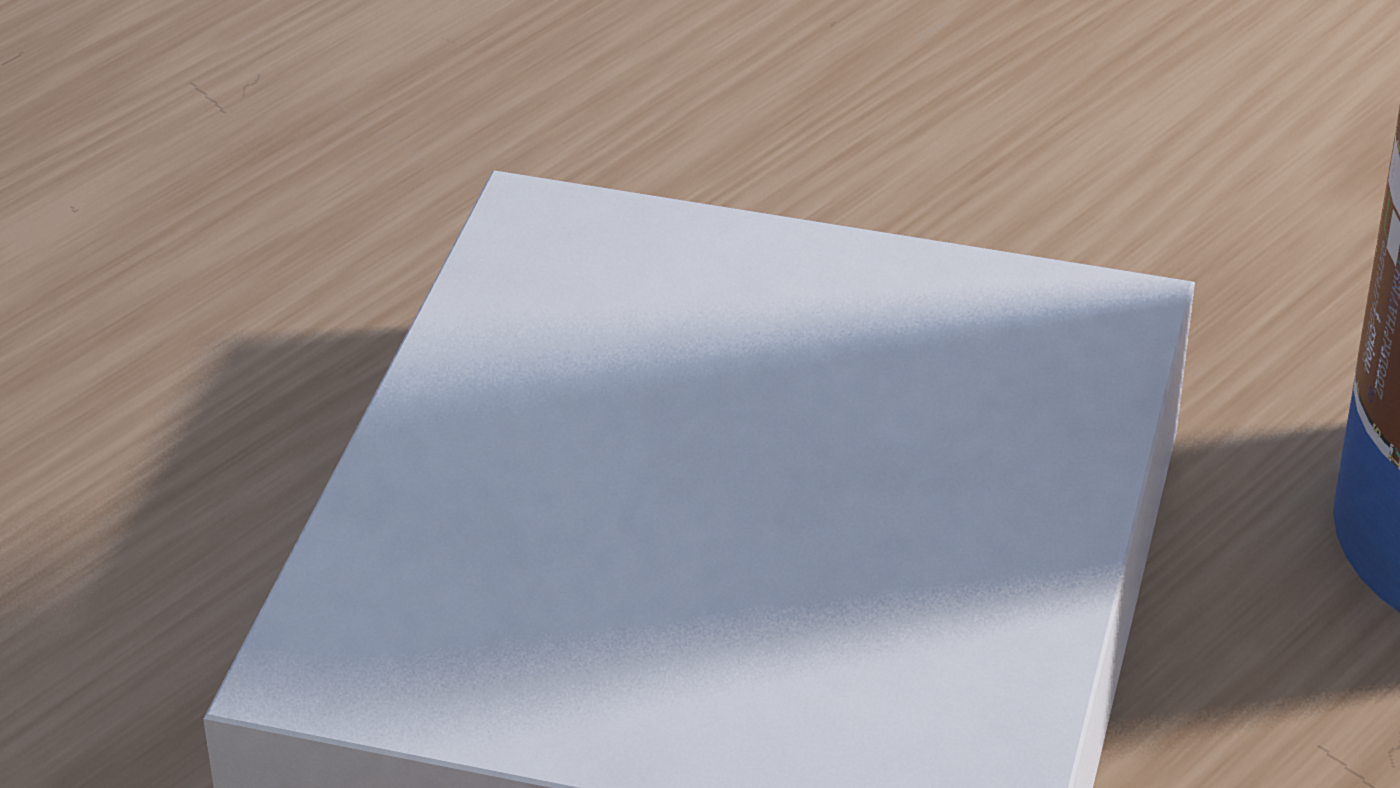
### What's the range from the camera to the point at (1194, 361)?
Close to 32.8 in.

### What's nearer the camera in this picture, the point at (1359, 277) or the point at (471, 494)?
The point at (471, 494) is the nearer one.

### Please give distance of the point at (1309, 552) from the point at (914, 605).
roughly 5.2 in

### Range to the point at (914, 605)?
Somewhere near 27.3 in.

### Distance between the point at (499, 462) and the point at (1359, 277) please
Around 10.2 in.

